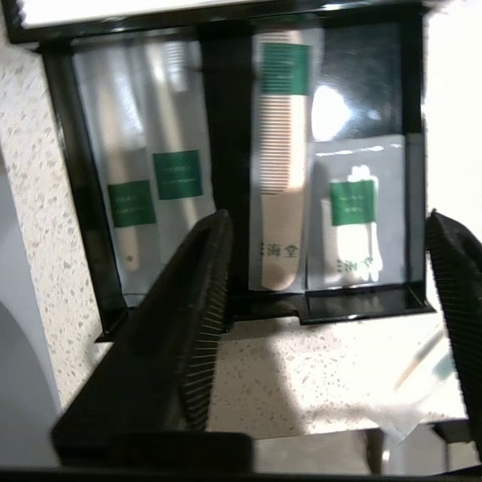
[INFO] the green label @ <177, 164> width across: 3 cm
